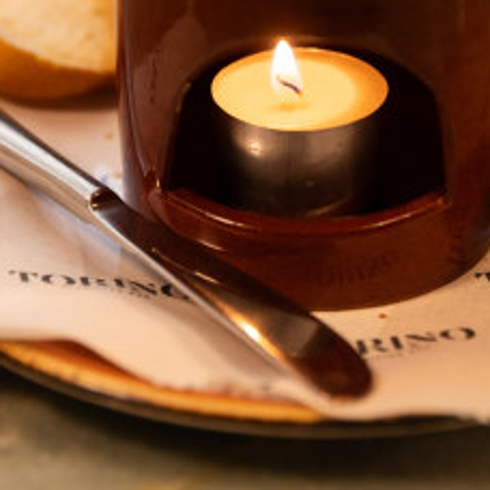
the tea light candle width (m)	0.039
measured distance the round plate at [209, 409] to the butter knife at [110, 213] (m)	0.067
